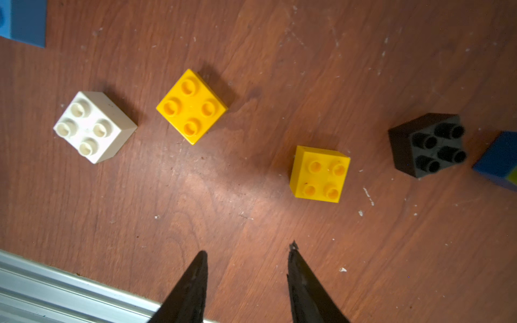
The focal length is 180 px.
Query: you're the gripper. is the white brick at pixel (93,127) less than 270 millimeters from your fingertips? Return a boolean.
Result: True
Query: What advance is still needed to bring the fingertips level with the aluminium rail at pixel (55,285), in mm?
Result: 38 millimeters.
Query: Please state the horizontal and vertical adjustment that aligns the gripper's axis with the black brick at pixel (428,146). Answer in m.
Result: The in-plane displacement from the gripper axis to the black brick at pixel (428,146) amounts to 0.113 meters right and 0.043 meters up.
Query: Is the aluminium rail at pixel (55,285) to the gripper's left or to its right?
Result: Left.
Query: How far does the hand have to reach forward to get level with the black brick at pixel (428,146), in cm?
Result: The black brick at pixel (428,146) is 4.7 centimeters ahead.
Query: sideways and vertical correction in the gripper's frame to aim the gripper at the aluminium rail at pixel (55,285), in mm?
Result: The sideways and vertical offset from the gripper's axis to the aluminium rail at pixel (55,285) is 184 millimeters left and 85 millimeters down.
